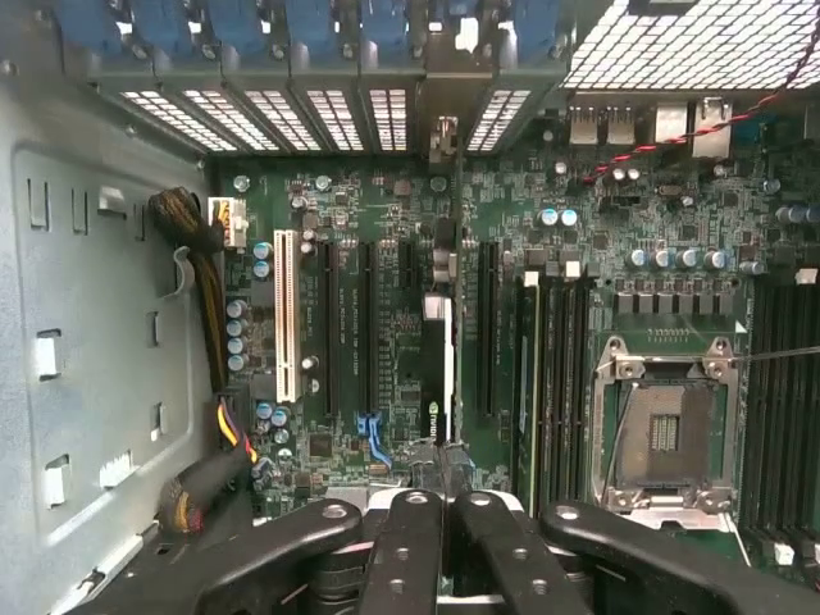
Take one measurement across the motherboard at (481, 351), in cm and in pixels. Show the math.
Actual size: about 28.3 cm
Opposite edges: (229, 351), (775, 351)
Apparent size = 775 - 229 = 546 px
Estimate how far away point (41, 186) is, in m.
0.141
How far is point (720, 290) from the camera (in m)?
0.260
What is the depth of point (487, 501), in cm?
11.1
